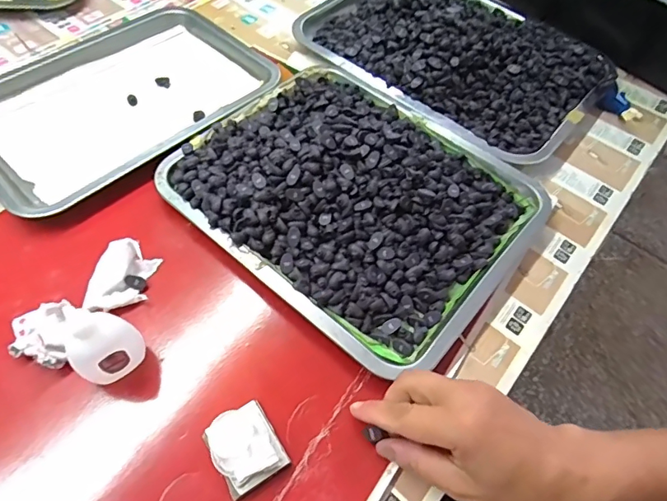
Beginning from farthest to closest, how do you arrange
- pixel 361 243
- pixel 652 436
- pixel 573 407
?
pixel 573 407 → pixel 361 243 → pixel 652 436

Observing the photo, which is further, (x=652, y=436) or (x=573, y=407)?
(x=573, y=407)

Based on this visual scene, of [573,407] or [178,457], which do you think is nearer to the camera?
[178,457]

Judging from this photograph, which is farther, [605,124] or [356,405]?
[605,124]

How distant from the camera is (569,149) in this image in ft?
1.684

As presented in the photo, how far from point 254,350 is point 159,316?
8.7 centimetres

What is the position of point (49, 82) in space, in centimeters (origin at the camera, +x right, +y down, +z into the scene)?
(-32.6, -19.2, 52.7)

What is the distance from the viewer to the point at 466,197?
1.427ft

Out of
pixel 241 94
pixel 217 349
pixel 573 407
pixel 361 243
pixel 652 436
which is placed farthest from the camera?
pixel 573 407

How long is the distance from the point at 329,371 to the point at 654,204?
134.9 centimetres

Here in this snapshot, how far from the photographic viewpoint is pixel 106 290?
371 millimetres

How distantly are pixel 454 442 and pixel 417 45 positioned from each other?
1.413 feet

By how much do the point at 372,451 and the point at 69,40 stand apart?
0.594 metres

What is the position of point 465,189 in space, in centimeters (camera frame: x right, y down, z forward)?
(12.7, -5.9, 43.9)

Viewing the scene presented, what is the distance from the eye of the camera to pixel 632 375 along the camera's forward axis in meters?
1.079

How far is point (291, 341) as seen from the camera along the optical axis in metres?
0.374

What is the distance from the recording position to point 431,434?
0.283 meters

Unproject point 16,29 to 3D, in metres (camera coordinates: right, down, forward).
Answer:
(-0.402, -0.280, 0.581)

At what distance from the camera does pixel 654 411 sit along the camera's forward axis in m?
1.039

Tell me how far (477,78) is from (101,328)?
462 millimetres

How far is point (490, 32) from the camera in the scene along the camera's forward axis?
0.540m

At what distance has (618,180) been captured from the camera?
0.486 m

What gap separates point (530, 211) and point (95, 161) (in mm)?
435
